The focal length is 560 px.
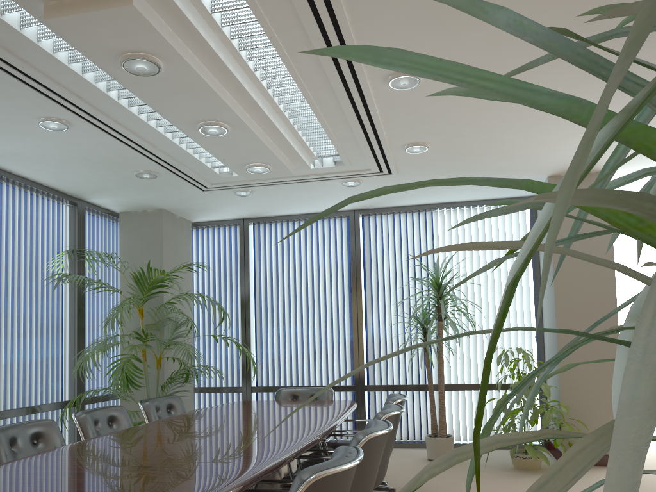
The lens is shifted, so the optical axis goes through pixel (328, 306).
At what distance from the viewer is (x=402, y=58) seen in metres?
0.32

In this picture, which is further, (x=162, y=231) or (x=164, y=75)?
(x=162, y=231)

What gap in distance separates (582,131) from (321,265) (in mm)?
3635

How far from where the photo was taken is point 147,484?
7.73 feet

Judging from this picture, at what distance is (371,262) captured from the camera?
290 inches

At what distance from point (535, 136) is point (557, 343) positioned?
2.21 metres

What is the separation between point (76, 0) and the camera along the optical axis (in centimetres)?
260

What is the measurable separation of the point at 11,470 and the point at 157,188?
13.0ft

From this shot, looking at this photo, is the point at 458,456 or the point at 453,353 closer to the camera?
the point at 458,456

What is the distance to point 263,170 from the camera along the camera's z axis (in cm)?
487

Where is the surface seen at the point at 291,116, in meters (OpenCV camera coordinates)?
(-0.28, -1.45, 4.33)

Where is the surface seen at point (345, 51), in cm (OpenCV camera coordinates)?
(1, -14, 32)

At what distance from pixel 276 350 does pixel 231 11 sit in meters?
5.00

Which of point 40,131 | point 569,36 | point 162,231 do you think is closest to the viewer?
point 569,36

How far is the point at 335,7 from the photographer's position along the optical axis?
2882 millimetres

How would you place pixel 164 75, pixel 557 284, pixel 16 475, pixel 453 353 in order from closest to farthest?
pixel 16 475 → pixel 164 75 → pixel 557 284 → pixel 453 353

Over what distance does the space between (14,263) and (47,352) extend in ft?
3.41

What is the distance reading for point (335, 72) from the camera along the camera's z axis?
3.57 metres

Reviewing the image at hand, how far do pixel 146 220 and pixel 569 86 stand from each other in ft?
16.5

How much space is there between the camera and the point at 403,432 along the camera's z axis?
713 centimetres

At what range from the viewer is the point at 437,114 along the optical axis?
4324 mm

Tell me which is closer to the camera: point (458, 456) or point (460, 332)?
point (458, 456)

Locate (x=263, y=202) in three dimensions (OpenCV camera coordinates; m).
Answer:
(-0.77, -1.25, 6.80)
